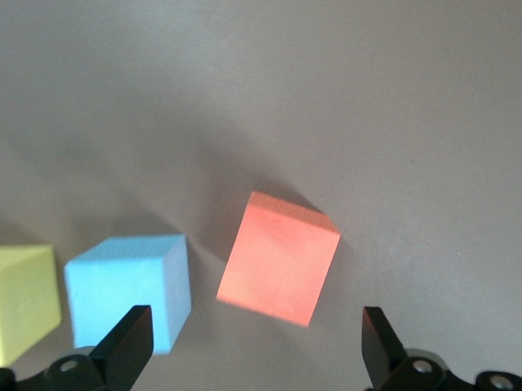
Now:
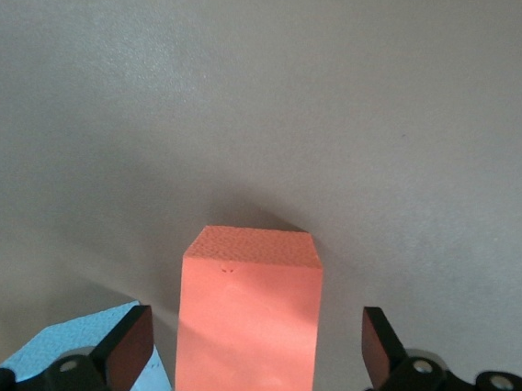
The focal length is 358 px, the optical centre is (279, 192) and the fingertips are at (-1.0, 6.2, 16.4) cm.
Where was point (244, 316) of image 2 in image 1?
[279, 255]
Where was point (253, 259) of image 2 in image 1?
[295, 218]
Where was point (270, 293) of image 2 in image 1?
[300, 243]
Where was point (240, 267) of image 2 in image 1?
[285, 221]
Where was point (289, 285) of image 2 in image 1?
[314, 241]
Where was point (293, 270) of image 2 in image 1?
[320, 231]
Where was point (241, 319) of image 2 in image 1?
[276, 257]
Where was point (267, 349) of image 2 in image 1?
[288, 282]
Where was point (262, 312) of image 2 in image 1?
[291, 255]
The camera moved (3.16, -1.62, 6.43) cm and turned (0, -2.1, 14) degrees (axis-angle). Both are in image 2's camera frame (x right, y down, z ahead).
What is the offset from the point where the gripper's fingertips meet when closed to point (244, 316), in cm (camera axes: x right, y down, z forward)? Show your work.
Match in image 1: (279, 255)
Lens distortion: small
With the camera's turn undone = (279, 255) rotated by (0, 2.1, -14) degrees = (307, 252)
Parallax in y = 252 − 316 = -64 px
Pixels from centre = 252 − 192 = 60 px
Depth = (focal length × move down − pixels from centre × move ahead) ÷ parallax = (358 × (-1.62) − 60 × 6.43) ÷ (-64) = (-579.96 − 385.8) ÷ (-64) = -965.76 ÷ (-64) = 15.1 cm
Right of the camera = (x − centre x) × depth ÷ focal length = (244 − 279) × 15.1 ÷ 358 = -1.5 cm
Down from the camera = (y − centre y) × depth ÷ focal length = (316 − 192) × 15.1 ÷ 358 = 5.2 cm
Offset = (right, down, depth) − fingertips = (-1.5, 5.2, 15.1) − (-1.0, 6.2, 16.4) = (-0.5, -1.0, -1.3) cm
Is that point where the fingertips would close? maybe
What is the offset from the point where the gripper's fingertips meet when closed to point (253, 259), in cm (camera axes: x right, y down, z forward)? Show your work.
Match in image 1: (295, 218)
Lens distortion: small
With the camera's turn undone = (295, 218) rotated by (0, 2.1, -14) degrees = (314, 212)
Parallax in x = 314 − 253 = 61 px
Pixels from centre = 314 − 279 = 35 px
Depth = (focal length × move right − pixels from centre × move ahead) ÷ parallax = (358 × 3.16 − 35 × 6.43) ÷ 61 = (1131.28 − 225.05) ÷ 61 = 906.23 ÷ 61 = 14.9 cm
Right of the camera = (x − centre x) × depth ÷ focal length = (253 − 279) × 14.9 ÷ 358 = -1.1 cm
Down from the camera = (y − centre y) × depth ÷ focal length = (259 − 192) × 14.9 ÷ 358 = 2.8 cm
Offset = (right, down, depth) − fingertips = (-1.1, 2.8, 14.9) − (-1.0, 6.2, 16.4) = (-0.1, -3.4, -1.5) cm
Is that point where the fingertips would close? no
